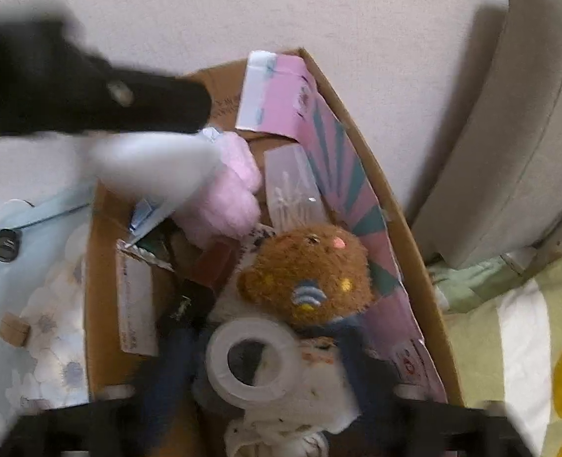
(1) please estimate depth for the point at 366,58
Solution: Close to 24.5 centimetres.
(2) Please report the distance between the lens and the point at 503,359.
Solution: The camera is 24.9 centimetres from the point at 503,359.
(3) How much extra depth does the point at 411,209 have over the point at 231,163?
Solution: The point at 411,209 is farther by 26.5 centimetres.
(4) From the viewpoint of this shot, is the point at 165,33 under 10 centimetres away?
Solution: No
(5) Which is farther away in this picture, the point at 316,210 or the point at 497,147?
Solution: The point at 497,147 is more distant.
(6) what's the real distance the point at 497,147 to the point at 165,33
Solution: Straight line: 32.8 centimetres.
(7) How far apart are the point at 231,163 and the point at 411,209 in real space, point to point?
Solution: I'd say 37.7 centimetres.
(8) Distance from the point at 366,58 to the point at 316,210?
Solution: Approximately 17.9 centimetres.
